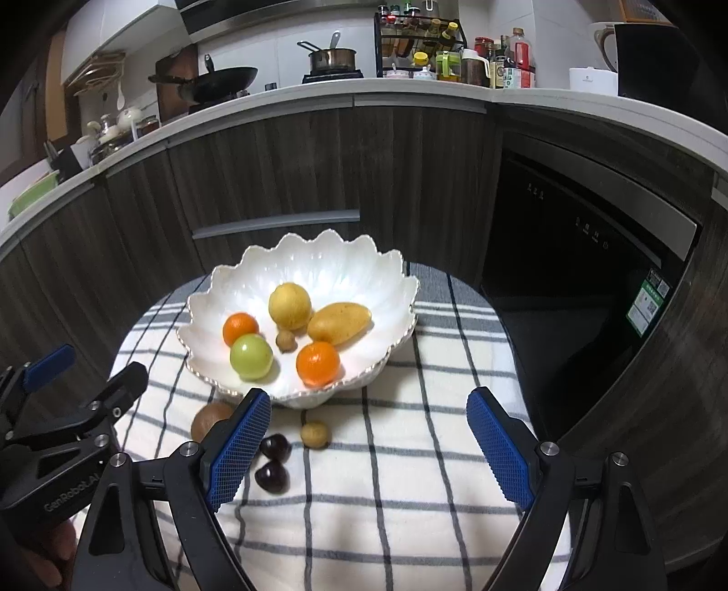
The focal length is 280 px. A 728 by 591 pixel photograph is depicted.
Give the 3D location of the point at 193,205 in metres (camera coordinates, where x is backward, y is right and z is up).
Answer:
(-0.740, -0.574, 0.354)

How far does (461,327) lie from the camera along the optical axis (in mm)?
349

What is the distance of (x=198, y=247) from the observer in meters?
0.846

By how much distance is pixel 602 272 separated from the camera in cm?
32.5

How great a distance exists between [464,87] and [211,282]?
0.729 meters

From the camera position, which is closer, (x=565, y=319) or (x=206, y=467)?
(x=206, y=467)

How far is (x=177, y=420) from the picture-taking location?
25.2cm

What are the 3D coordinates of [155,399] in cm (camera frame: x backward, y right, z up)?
(-26.9, -27.0, -11.0)

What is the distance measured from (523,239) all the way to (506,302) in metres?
0.199

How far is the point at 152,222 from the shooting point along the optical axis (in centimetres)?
75.7

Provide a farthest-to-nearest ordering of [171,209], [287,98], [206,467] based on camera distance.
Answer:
[171,209] → [287,98] → [206,467]

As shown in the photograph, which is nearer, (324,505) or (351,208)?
(324,505)

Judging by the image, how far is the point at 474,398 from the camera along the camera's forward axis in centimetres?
10.6

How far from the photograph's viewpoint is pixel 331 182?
2.396 feet

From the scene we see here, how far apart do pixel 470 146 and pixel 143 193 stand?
42.16 inches

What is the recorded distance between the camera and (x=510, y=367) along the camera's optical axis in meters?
0.296

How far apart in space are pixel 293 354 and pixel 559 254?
50.6 centimetres

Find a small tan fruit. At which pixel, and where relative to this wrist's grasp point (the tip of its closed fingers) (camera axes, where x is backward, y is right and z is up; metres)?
(315, 434), offset (-0.102, -0.048, -0.072)
